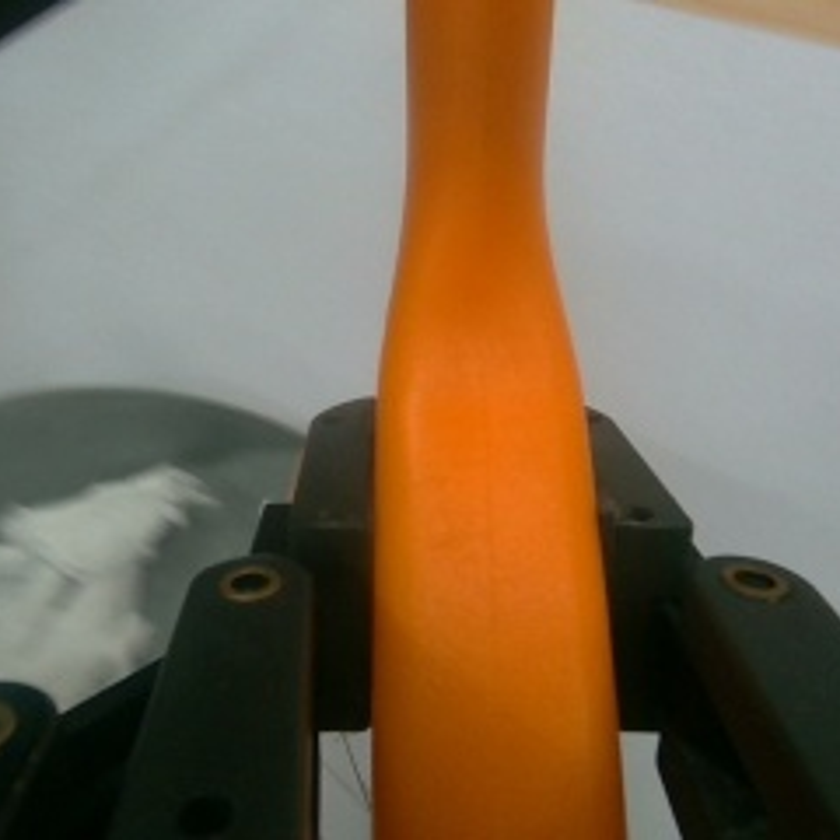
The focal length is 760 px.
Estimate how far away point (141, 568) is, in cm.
21.4
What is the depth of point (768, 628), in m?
0.065
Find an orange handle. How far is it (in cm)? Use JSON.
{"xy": [495, 684], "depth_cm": 6.8}
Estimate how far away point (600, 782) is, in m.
0.066
